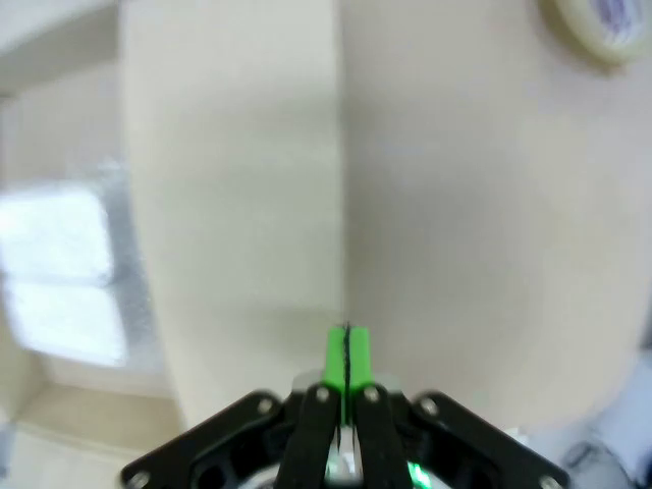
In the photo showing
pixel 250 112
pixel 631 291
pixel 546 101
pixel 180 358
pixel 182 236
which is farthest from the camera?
pixel 631 291

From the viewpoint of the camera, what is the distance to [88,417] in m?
0.310

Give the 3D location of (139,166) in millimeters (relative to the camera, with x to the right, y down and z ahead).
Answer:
(-102, -47, 179)

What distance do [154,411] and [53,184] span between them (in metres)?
0.252

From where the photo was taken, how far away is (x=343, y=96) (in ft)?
0.870

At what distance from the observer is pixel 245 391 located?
0.218 metres

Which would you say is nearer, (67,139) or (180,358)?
(180,358)

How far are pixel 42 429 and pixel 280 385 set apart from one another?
306mm

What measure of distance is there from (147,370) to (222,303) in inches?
8.25

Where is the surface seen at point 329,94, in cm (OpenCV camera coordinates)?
(0.1, -7.6, 16.5)

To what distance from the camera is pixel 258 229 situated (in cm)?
18.7

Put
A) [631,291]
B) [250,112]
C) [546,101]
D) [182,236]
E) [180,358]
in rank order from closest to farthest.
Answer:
[250,112], [182,236], [180,358], [546,101], [631,291]

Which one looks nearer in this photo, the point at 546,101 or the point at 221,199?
the point at 221,199

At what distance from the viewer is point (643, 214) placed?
28.5cm

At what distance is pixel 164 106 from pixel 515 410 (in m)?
0.429

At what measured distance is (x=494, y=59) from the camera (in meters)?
0.251

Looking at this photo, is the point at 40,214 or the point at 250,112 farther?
the point at 40,214

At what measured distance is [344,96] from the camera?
265 millimetres

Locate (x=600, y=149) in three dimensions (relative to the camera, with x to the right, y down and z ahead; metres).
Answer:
(0.257, -0.097, 0.268)

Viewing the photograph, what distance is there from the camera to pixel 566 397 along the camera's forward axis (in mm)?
347

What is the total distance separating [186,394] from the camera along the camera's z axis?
0.731 feet

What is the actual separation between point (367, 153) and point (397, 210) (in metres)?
0.052

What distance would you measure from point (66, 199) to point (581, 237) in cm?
43.8
